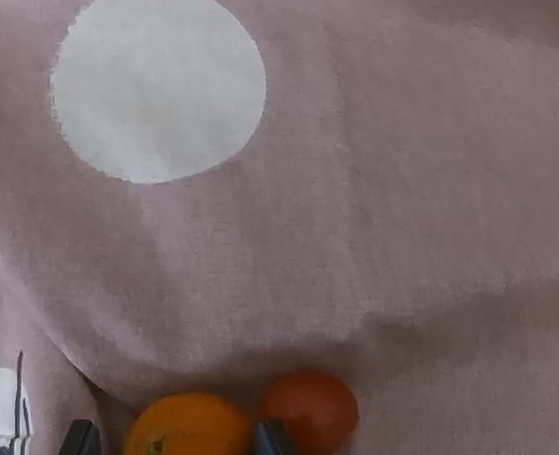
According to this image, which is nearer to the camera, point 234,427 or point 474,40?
point 234,427

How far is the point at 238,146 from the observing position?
13.8 cm

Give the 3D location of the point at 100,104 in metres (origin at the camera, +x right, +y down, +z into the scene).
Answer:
(-0.053, -0.040, 0.136)

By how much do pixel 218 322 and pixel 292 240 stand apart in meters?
0.031

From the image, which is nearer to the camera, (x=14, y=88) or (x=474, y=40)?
(x=14, y=88)

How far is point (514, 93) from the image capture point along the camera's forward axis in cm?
15.0

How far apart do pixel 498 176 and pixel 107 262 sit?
122mm

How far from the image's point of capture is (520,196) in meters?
0.133

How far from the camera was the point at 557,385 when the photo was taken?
122mm

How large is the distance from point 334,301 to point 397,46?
89mm

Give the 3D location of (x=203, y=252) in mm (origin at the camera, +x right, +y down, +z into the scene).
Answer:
(-21, 7, 130)

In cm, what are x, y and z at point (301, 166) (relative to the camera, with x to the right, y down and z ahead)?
(0.7, -1.8, 13.6)

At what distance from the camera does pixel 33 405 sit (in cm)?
12.6

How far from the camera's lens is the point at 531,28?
0.143 m

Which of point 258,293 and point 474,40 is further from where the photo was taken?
point 474,40

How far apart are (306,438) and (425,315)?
0.046 m

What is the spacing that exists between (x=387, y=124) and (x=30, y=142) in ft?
0.355

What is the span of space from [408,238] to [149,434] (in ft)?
0.289

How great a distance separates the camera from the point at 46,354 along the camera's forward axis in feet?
0.423

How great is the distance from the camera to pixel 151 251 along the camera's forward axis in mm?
131

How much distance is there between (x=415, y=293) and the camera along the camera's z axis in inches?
4.86
